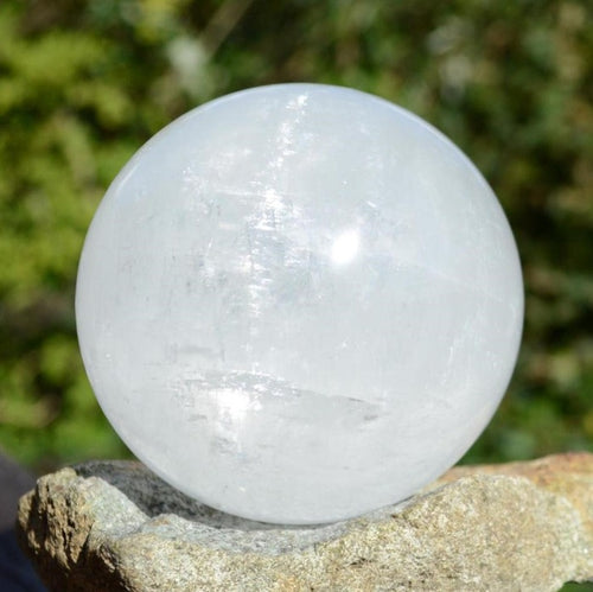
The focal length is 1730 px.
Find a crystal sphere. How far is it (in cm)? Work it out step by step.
Position in the image: (300, 305)
Edges: (76, 312), (521, 294)
Apparent span = √((521 − 76)² + (312 − 294)²) = 445 px
Actual span ≈ 10.0 cm
Distance from the camera = focal length × actual span ÷ apparent span = 1730 × 10.0 ÷ 445 = 38.9 cm
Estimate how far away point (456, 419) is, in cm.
40.1
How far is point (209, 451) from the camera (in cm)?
39.4
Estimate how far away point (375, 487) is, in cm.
40.2
